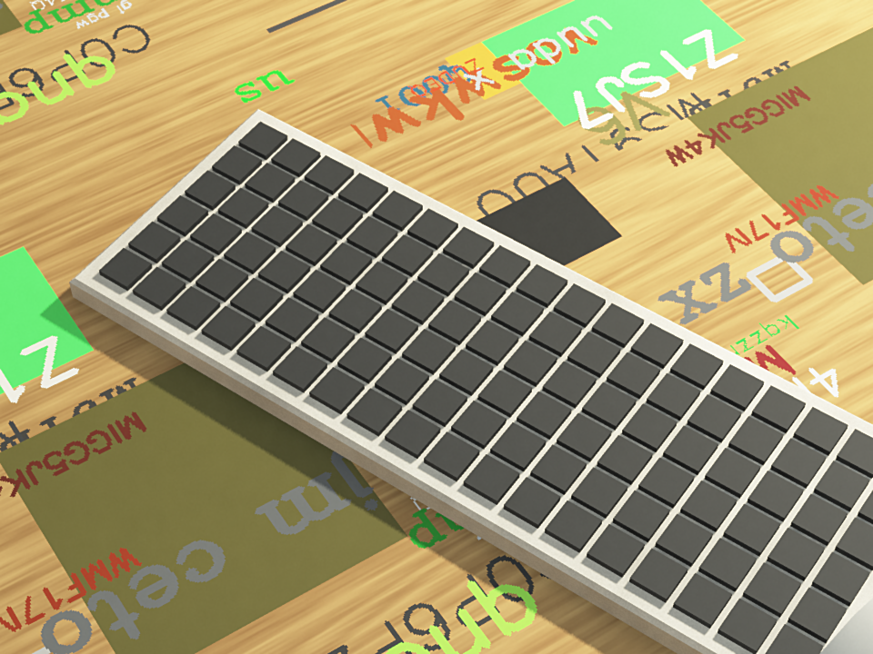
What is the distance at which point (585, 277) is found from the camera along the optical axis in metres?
0.77

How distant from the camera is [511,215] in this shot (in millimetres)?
814

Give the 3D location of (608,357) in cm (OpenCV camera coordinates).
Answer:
(7.1, 1.3, 74.1)

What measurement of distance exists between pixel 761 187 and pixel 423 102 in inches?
6.52

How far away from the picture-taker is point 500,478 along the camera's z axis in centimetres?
70.4

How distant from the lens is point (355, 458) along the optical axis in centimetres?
72.3

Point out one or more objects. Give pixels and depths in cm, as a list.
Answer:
- keyboard (506, 393): 73.0 cm

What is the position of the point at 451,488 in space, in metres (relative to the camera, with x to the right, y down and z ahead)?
(0.006, 0.063, 0.704)

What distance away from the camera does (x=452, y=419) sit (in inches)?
28.56

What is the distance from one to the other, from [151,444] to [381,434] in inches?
3.77

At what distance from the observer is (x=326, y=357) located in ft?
2.44

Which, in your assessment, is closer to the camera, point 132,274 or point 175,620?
point 175,620

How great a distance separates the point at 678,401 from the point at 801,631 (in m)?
0.11

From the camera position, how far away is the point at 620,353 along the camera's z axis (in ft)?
2.45

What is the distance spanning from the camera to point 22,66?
0.88m

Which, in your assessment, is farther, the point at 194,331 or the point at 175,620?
the point at 194,331

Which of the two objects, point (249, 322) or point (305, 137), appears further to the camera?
point (305, 137)

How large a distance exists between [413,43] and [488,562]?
30.0cm
